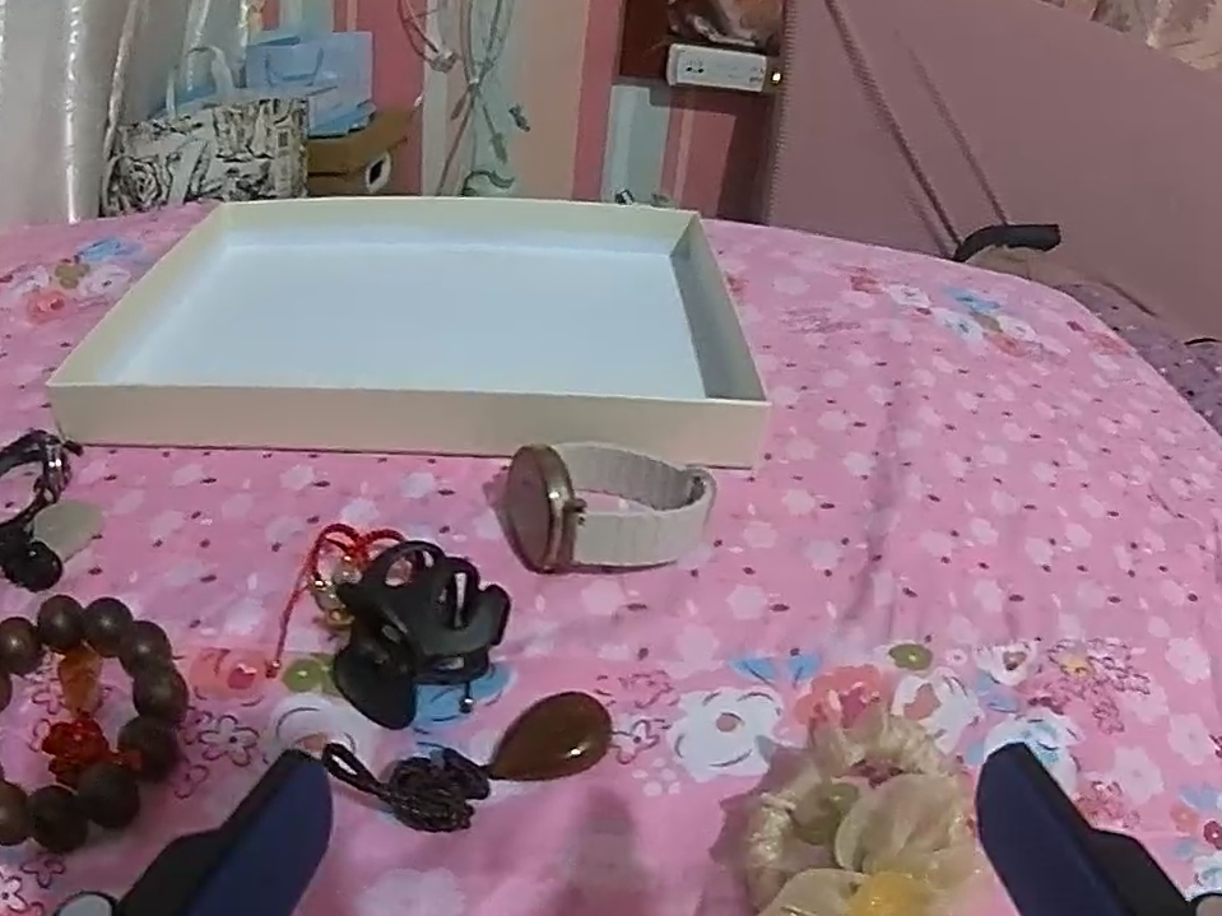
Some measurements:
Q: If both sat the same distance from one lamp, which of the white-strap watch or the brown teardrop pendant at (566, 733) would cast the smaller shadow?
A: the brown teardrop pendant
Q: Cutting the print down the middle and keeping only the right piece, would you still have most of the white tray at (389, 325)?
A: no
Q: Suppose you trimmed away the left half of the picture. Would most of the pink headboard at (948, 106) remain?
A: yes
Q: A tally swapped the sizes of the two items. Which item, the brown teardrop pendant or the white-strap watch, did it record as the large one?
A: the brown teardrop pendant
